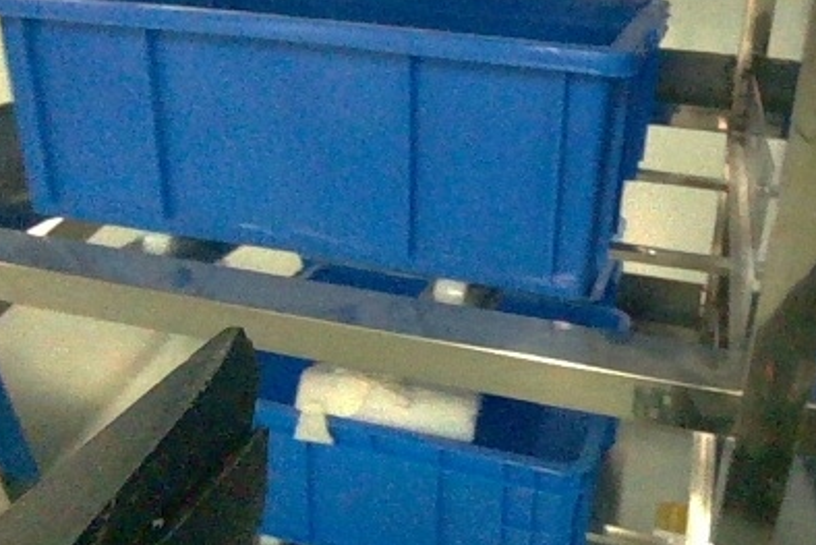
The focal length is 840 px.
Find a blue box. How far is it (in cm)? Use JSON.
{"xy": [427, 125], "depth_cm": 54.5}
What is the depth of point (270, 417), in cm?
81.1
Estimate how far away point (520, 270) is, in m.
0.564
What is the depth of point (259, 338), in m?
0.568
